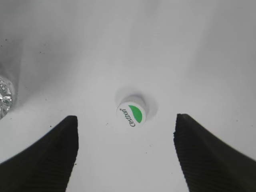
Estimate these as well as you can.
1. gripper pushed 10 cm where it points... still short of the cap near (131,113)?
No
